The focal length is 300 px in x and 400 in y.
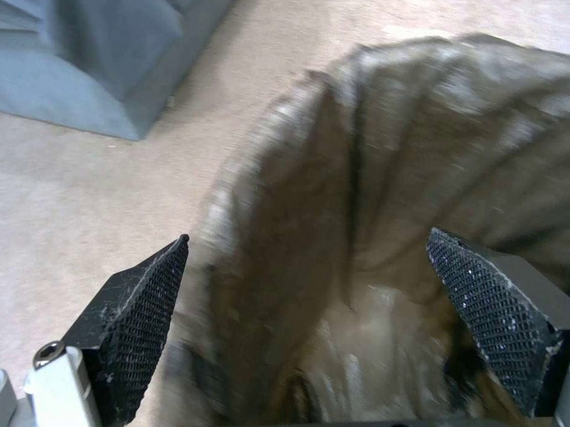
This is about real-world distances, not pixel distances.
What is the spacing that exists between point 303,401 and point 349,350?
0.064m

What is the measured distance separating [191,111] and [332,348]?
1.559ft

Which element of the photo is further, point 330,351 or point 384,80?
point 330,351

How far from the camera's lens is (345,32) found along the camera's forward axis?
2.235 ft

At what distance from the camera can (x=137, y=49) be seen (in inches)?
18.21

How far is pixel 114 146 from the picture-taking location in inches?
23.59

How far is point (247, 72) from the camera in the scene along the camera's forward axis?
2.176 ft

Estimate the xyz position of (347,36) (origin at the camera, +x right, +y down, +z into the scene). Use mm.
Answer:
(143, -304, 675)

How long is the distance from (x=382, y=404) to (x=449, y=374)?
0.075 metres

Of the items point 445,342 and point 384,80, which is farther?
point 445,342

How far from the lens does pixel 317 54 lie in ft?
2.163

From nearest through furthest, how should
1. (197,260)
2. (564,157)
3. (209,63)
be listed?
(197,260) → (564,157) → (209,63)

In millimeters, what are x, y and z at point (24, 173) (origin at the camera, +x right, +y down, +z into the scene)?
(-525, -61, 592)

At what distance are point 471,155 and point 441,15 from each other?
2.006 ft

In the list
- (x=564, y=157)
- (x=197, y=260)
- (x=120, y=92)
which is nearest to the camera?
(x=197, y=260)

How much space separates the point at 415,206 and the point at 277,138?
12.5 centimetres

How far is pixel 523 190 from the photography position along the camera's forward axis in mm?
179

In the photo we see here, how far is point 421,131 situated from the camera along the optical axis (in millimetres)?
186

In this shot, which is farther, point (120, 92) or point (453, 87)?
point (120, 92)

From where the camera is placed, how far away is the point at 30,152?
620mm

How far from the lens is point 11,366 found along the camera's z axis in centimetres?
41.0

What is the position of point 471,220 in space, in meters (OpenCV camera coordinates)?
(0.131, 0.004, 0.208)

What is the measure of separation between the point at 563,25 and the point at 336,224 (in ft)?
2.257
